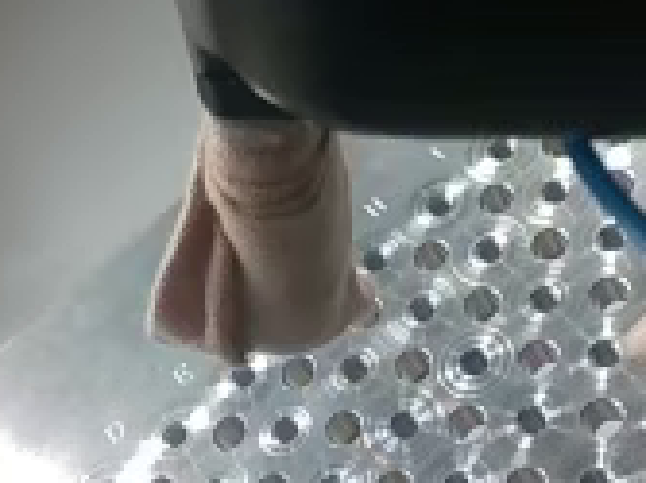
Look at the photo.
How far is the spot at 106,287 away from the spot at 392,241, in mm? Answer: Roughly 80 millimetres.
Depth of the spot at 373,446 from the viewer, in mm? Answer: Depth: 246 millimetres.
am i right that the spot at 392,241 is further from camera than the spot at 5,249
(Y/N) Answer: N
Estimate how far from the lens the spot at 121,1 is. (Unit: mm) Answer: Roughly 1630 millimetres.
